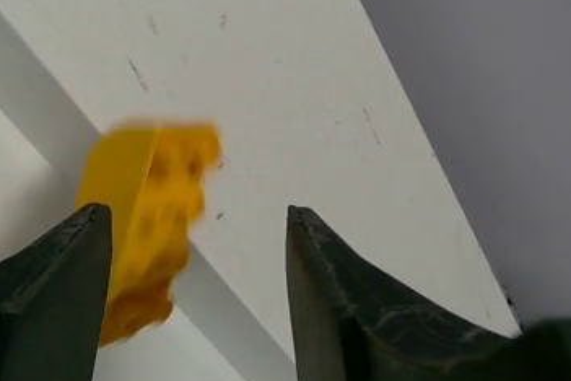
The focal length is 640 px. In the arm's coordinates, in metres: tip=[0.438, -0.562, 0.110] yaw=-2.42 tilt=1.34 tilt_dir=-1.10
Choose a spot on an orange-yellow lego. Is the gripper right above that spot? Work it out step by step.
Orange-yellow lego: pixel (145, 170)
Going straight down, the gripper lands at: (128, 235)
Error right in the picture ≈ 0.002 m
Error up in the picture ≈ 0.018 m
Picture right, in the arm's axes = (cos(yaw), sin(yaw)) = (cos(-2.42), sin(-2.42)) = (-0.751, -0.661)
Picture up, in the arm's axes = (-sin(yaw), cos(yaw)) = (0.661, -0.751)
Move = error right × picture right + error up × picture up = 0.002 × (-0.751, -0.661) + 0.018 × (0.661, -0.751) = (0.010, -0.015) m
Target = tip + move = (0.438, -0.562) + (0.010, -0.015) = (0.448, -0.577) m
Distance to move = √(0.010² + (-0.015)²) = 0.018 m
Lined up (within 0.02 m)? 0.018 < 0.02, so yes
